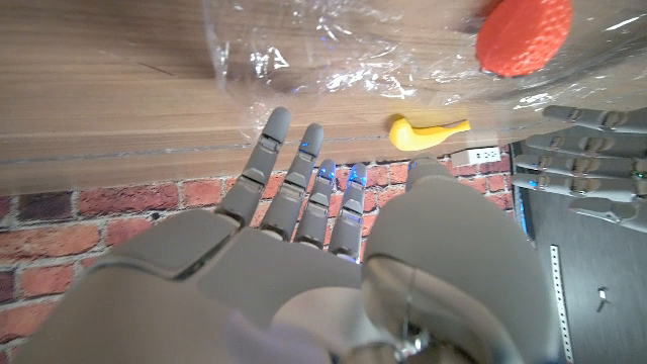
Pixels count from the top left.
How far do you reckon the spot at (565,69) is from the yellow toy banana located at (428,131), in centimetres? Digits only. 17.0
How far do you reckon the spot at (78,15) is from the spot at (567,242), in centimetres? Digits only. 232.8
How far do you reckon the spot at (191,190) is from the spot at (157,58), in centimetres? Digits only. 48.1
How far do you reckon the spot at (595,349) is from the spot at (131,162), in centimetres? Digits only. 250.1
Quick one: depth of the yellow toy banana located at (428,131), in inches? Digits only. 15.1
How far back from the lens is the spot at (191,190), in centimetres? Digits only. 55.1
